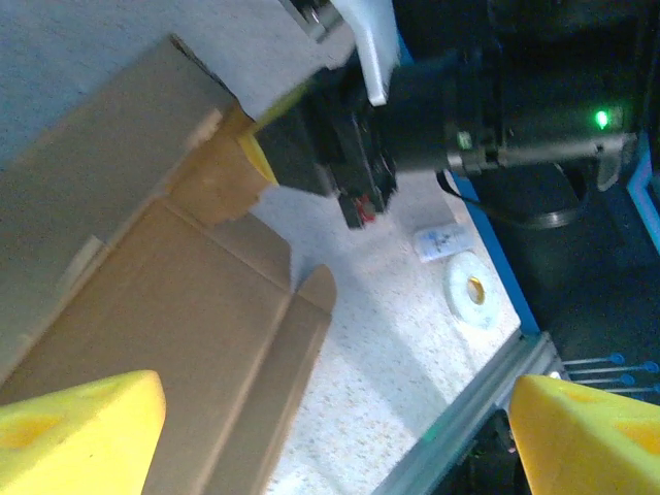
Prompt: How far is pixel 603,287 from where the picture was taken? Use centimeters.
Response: ~61.3 cm

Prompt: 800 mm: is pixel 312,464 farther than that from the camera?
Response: no

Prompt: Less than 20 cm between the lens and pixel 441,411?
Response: no

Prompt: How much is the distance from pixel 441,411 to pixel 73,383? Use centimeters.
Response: ~39.3 cm

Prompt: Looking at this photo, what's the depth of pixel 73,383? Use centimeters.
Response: ~27.8 cm

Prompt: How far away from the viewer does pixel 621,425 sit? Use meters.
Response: ~0.067 m

